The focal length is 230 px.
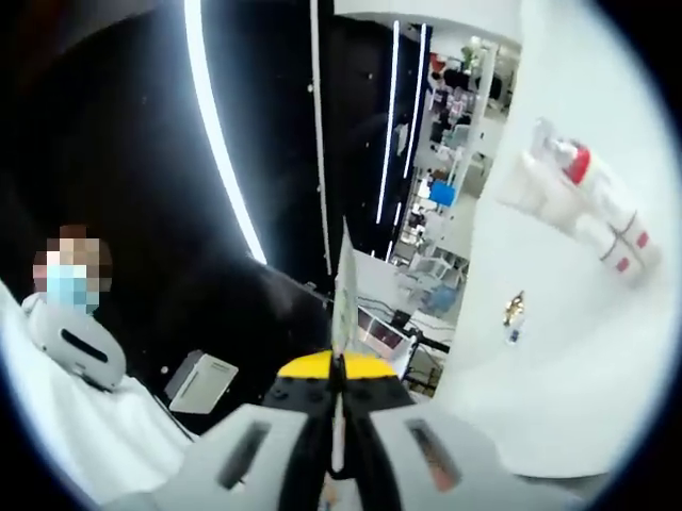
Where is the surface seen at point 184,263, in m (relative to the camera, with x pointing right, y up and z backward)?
(-1.603, -0.097, -1.921)

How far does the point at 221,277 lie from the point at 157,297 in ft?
2.813

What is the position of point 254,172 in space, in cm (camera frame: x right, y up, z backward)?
(-93.4, 89.5, -221.6)

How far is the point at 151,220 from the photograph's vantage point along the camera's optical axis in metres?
1.446

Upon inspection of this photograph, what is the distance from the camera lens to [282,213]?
9.492 feet

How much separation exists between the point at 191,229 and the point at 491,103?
13.297 ft

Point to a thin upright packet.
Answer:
(344, 283)

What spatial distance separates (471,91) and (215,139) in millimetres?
3606

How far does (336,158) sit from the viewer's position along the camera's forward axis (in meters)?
3.393

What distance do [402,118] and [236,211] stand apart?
4.687m

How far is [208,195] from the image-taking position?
186.6 cm

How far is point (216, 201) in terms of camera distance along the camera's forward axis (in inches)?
77.90

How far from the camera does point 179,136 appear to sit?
1.327m

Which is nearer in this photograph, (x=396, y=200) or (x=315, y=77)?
(x=315, y=77)

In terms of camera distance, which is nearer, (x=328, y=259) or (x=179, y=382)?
(x=179, y=382)

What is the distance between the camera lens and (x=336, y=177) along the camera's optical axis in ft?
11.969

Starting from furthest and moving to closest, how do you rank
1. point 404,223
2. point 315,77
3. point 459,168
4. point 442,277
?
point 404,223 > point 442,277 > point 459,168 > point 315,77

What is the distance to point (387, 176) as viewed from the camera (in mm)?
5026
